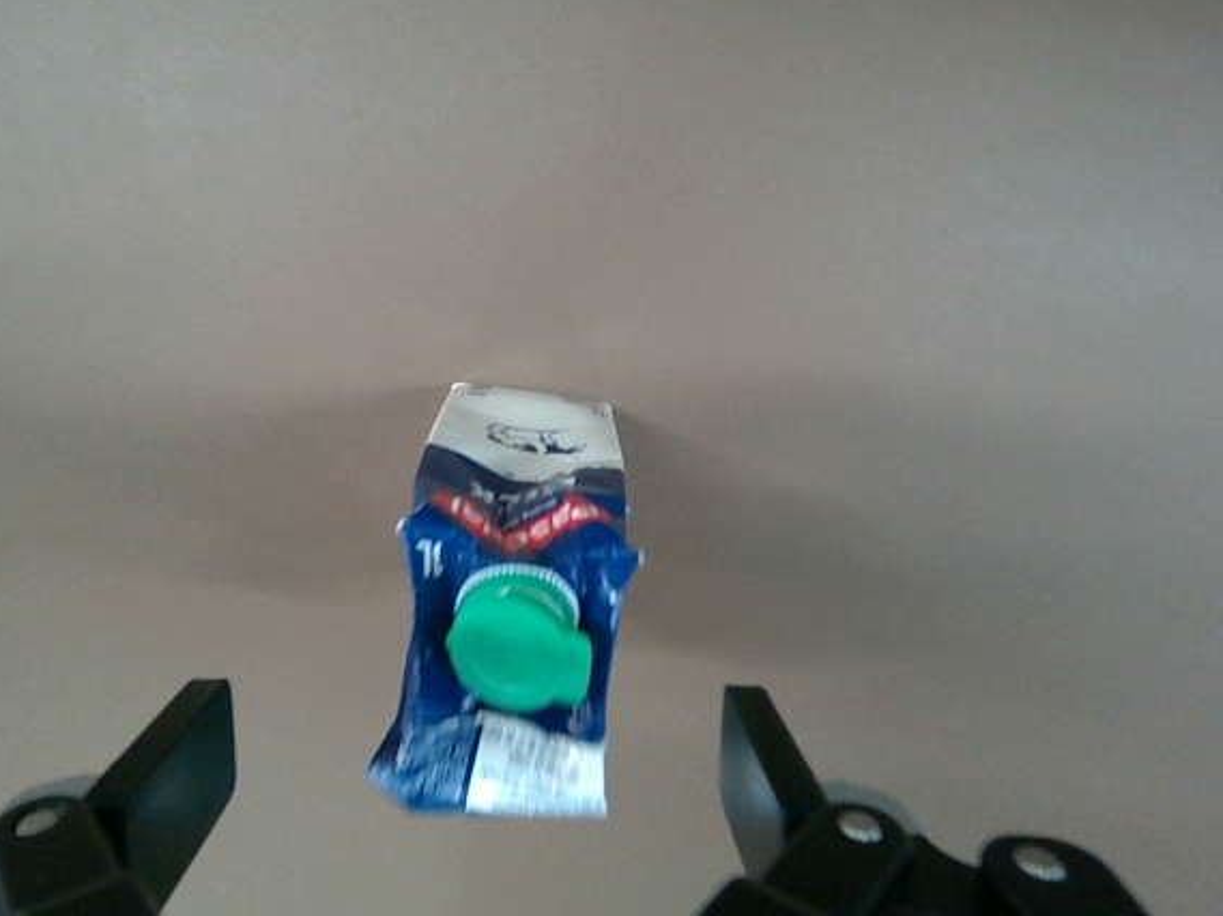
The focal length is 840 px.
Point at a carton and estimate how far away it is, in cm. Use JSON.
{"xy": [512, 618], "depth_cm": 21.1}
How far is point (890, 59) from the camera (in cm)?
35.9
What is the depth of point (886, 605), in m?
0.41
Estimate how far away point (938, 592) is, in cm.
41.0
